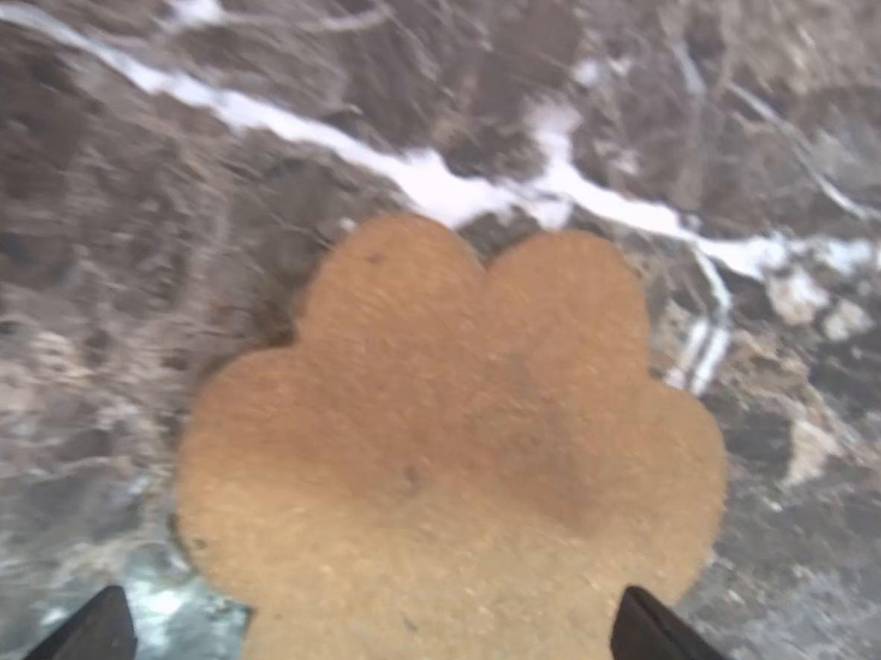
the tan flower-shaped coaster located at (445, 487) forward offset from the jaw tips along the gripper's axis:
2 cm
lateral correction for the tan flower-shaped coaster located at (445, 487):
right
